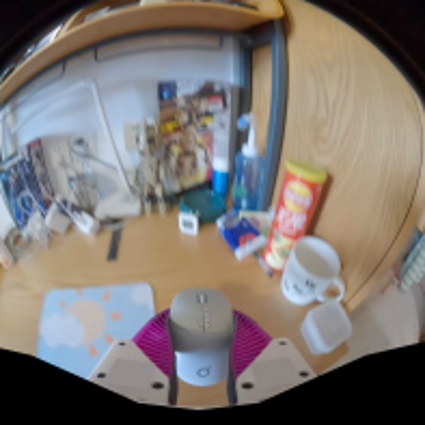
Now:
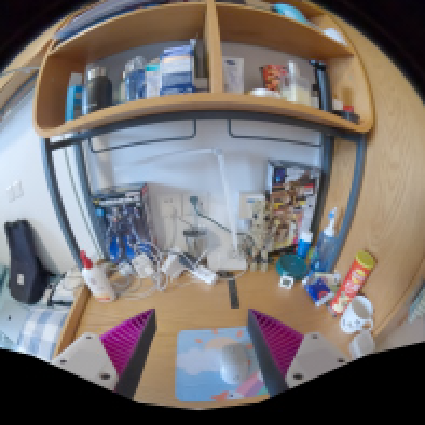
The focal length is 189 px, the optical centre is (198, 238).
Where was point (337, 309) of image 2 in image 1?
[273, 262]
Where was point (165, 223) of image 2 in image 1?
[57, 174]
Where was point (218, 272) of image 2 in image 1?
[102, 220]
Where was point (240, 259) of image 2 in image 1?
[133, 202]
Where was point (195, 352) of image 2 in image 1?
[56, 318]
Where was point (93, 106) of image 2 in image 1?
out of view
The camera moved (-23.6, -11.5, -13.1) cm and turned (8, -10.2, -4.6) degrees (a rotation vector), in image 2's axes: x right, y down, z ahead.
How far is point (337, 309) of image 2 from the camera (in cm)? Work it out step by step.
In image 1: (273, 262)
Lens distortion: too large to triangulate
Estimated depth: about 43.8 cm
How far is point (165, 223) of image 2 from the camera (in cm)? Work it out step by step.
In image 1: (57, 174)
Lens distortion: too large to triangulate
Estimated depth: about 69.8 cm
